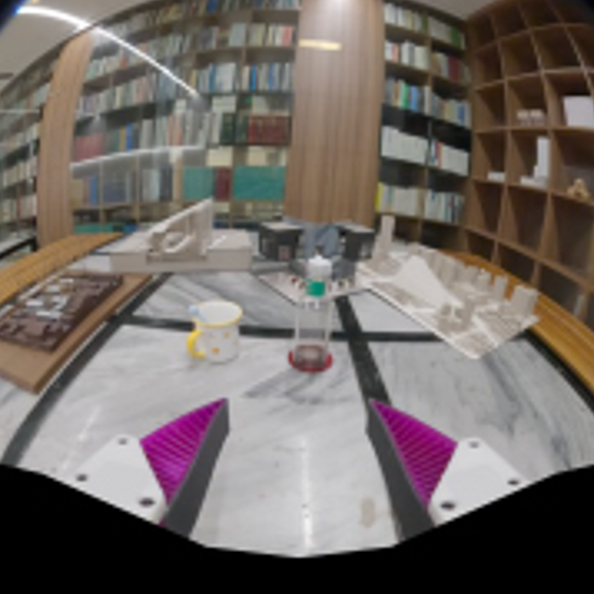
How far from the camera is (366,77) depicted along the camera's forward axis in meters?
1.876

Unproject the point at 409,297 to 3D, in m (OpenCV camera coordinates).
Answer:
(0.346, 0.000, 0.847)

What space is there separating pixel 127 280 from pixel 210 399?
62.7cm

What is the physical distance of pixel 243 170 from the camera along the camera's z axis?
221.5 cm

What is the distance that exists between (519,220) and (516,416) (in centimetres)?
220.5

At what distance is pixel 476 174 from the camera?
213.1cm

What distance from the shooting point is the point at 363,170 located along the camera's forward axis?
2.202 metres

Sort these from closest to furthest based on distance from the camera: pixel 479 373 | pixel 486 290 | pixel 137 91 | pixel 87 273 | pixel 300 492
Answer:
pixel 300 492 → pixel 479 373 → pixel 87 273 → pixel 486 290 → pixel 137 91

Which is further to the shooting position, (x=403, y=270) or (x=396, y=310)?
(x=403, y=270)

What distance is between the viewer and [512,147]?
156.0 centimetres

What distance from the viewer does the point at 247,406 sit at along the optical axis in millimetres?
440

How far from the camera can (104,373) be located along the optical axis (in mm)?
452

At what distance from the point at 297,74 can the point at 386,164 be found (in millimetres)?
1230

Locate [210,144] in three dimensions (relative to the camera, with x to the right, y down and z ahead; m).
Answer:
(-0.724, -1.274, 2.112)

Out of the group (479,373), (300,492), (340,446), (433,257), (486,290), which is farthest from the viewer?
(433,257)

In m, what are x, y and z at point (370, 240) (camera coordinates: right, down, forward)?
(0.221, -0.171, 0.852)

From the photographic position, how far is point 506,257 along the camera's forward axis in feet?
6.776

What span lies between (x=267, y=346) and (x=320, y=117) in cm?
213.4

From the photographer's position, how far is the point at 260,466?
13.20 inches

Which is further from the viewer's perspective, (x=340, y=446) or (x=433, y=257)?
(x=433, y=257)

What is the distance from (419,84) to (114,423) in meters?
3.232

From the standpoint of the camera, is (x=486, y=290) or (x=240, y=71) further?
(x=240, y=71)

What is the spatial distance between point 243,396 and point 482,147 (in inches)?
112.89
